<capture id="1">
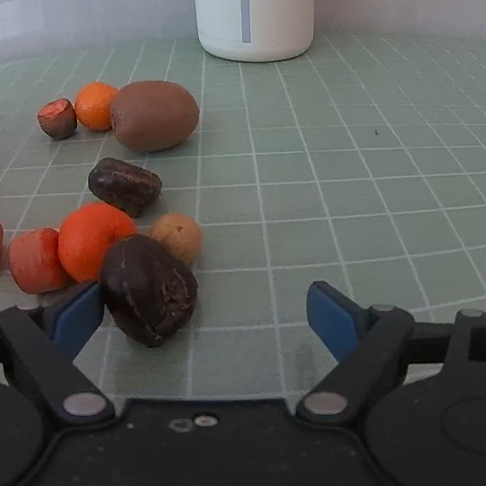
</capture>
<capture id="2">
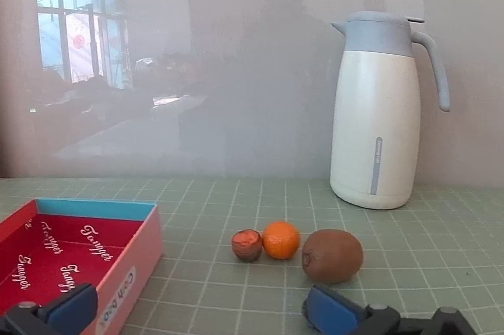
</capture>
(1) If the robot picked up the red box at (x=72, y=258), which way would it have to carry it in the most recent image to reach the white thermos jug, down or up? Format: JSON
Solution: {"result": "up"}
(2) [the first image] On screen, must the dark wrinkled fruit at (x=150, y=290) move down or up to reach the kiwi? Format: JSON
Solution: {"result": "up"}
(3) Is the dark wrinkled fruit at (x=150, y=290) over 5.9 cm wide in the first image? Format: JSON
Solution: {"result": false}
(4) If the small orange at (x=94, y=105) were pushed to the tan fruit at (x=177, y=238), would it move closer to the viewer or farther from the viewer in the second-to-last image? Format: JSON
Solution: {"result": "closer"}
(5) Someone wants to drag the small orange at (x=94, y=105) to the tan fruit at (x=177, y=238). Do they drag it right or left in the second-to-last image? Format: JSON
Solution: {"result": "right"}
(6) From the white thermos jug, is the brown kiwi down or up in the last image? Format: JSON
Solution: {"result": "down"}
